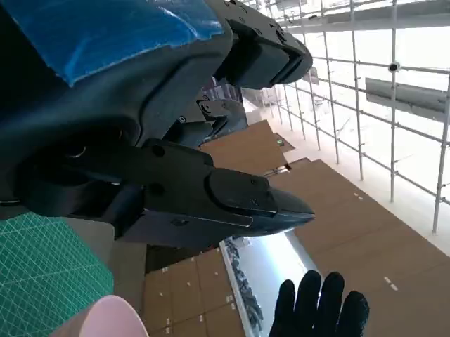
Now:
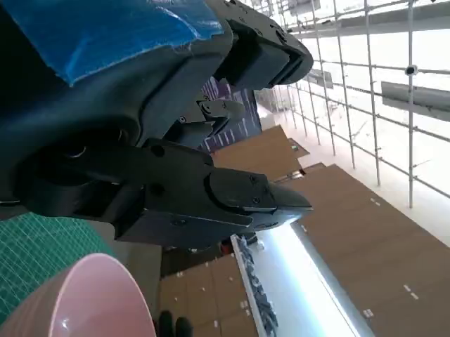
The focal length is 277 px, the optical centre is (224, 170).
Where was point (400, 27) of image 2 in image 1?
[384, 24]
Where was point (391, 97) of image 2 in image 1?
[375, 94]
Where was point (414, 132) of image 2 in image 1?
[396, 128]
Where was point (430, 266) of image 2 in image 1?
[409, 258]
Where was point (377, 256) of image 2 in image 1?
[359, 249]
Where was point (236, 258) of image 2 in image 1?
[221, 253]
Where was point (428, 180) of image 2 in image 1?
[409, 176]
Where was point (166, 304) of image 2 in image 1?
[151, 300]
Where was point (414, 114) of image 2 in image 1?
[396, 110]
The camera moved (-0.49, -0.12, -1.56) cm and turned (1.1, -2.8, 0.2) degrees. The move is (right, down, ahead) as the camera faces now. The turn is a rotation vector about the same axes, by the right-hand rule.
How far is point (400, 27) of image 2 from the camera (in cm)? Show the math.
Same point in image 1: (384, 24)
Lens distortion: small
Without the rotation = (384, 24) rotated by (-1.1, 2.8, -0.2) degrees = (400, 26)
Shift in y = 26 − 27 = -1 px, too small to triangulate
Depth ≈ 240.5 cm
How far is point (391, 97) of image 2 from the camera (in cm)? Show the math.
Same point in image 1: (375, 94)
Lens distortion: small
Without the rotation = (375, 94) rotated by (-1.1, 2.8, -0.2) degrees = (392, 97)
Shift in x = 392 − 391 = 1 px, too small to triangulate
Depth ≈ 281.8 cm
